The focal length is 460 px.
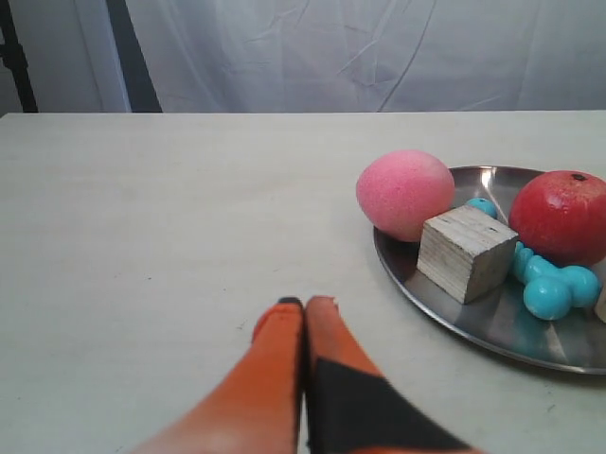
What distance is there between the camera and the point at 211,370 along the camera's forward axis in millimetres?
311

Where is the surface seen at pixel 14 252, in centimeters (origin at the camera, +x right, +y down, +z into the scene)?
(-25.4, 4.1, 41.8)

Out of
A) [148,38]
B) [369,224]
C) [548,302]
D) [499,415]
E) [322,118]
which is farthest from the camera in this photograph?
[148,38]

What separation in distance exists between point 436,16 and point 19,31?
710 mm

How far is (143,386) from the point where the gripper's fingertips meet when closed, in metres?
0.226

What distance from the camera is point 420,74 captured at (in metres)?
0.811

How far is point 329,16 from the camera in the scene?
2.485 feet

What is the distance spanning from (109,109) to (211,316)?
0.672m

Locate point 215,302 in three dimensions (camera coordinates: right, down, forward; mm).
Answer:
(-67, 75, 364)

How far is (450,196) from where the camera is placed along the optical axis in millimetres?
387

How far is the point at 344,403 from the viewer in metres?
0.072

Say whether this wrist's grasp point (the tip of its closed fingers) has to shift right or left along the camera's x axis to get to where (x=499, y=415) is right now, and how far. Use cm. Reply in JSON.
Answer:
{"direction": "right", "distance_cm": 11.8}

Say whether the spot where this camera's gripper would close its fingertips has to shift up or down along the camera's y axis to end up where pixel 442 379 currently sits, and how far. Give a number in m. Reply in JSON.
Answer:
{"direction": "down", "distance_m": 0.081}

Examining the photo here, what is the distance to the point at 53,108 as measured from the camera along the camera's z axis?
89.7 cm

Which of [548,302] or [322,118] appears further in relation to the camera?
[322,118]

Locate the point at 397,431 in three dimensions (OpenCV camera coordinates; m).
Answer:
(0.013, 0.031, 0.064)

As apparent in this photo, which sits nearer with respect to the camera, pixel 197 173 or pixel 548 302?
pixel 548 302

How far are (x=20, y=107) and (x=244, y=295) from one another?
0.643m

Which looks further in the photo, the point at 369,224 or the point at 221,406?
the point at 369,224

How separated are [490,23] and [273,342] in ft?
2.641

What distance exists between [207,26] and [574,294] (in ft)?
2.204

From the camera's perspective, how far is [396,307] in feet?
1.174

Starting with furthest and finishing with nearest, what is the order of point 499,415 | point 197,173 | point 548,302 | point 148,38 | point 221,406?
point 148,38
point 197,173
point 548,302
point 499,415
point 221,406

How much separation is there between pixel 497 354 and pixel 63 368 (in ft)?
0.962

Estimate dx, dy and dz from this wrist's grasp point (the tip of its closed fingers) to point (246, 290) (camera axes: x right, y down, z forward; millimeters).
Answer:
(-46, 36, 255)

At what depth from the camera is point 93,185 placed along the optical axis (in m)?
0.515

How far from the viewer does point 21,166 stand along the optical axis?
553mm
